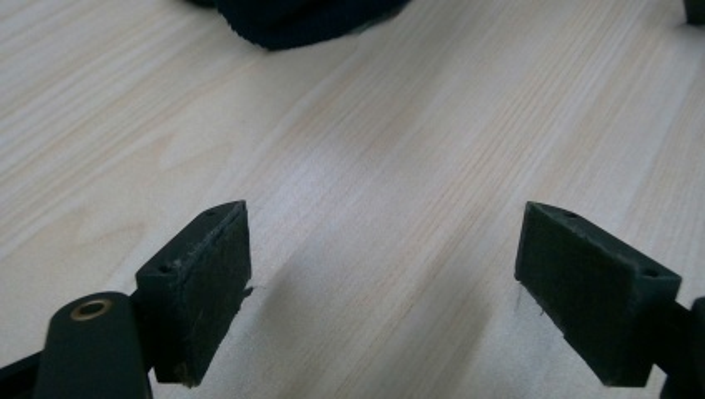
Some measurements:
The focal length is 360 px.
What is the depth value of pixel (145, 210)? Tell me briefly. The camera is separated from pixel (145, 210) by 5.0 inches.
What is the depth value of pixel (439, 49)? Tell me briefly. The camera is separated from pixel (439, 49) by 6.4 inches.
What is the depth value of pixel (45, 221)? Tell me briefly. The camera is separated from pixel (45, 221) by 4.9 inches.
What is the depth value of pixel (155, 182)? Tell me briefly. The camera is separated from pixel (155, 182) by 5.2 inches.
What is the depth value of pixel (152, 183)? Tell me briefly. The camera is separated from pixel (152, 183) by 5.2 inches.
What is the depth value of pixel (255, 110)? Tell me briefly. The camera is separated from pixel (255, 110) by 5.7 inches.
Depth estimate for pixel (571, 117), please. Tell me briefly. The range from the camera to pixel (571, 117) is 5.8 inches.
